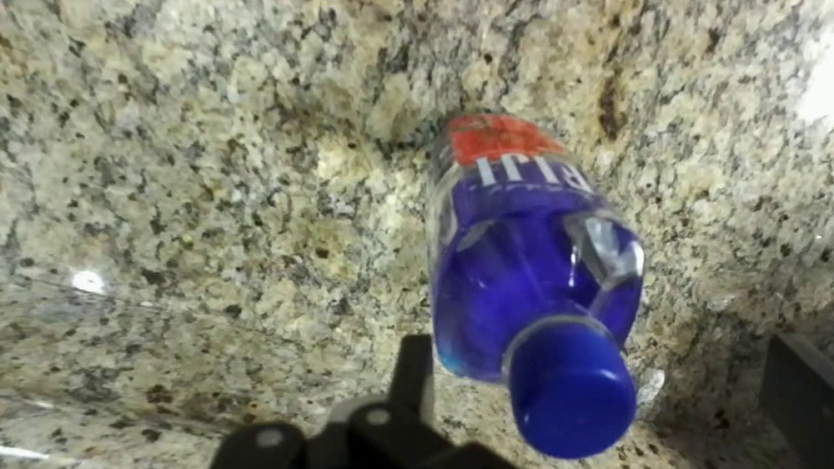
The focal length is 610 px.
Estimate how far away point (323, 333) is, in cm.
33.3
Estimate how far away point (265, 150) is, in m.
0.284
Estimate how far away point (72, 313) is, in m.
0.289
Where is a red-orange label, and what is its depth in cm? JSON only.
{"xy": [489, 136], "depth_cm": 23.8}
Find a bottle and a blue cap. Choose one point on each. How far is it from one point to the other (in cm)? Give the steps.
Bottle: pixel (535, 249), depth ≈ 17.3 cm
Blue cap: pixel (571, 384), depth ≈ 14.1 cm
Offset across the image ≈ 3.4 cm
Depth offset = 17.3 − 14.1 = 3.2 cm
Distance = √(offset across the image² + depth offset²) = √(3.4² + 3.2²) = 4.7 cm
